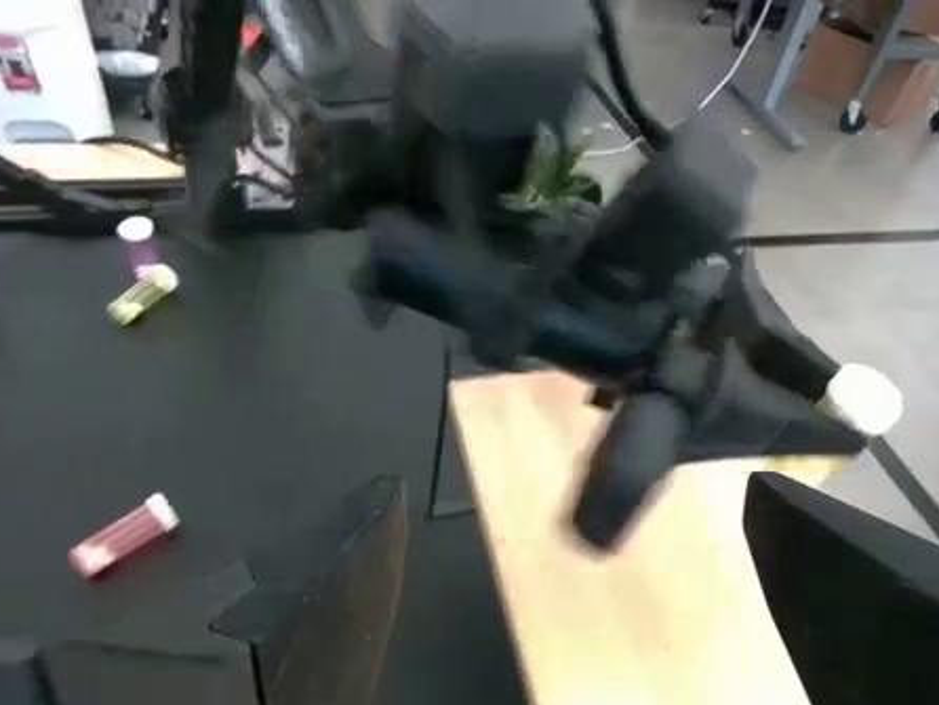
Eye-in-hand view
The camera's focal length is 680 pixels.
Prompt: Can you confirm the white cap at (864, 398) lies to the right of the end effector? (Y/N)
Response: Y

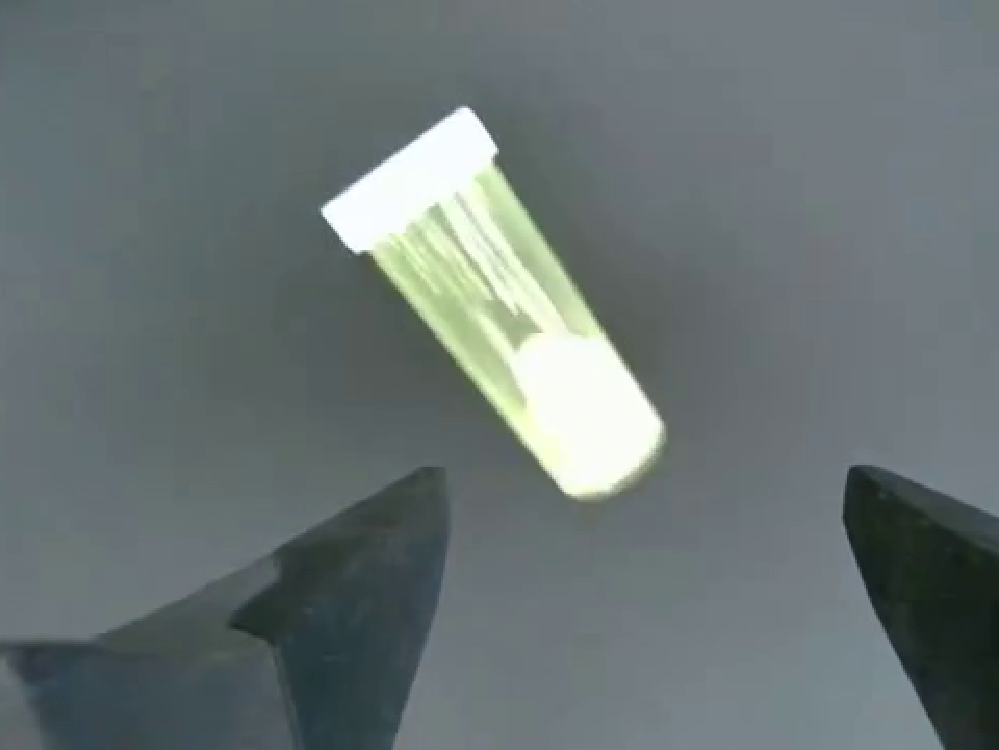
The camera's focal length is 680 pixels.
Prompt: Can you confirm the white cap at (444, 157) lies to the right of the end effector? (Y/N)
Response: N

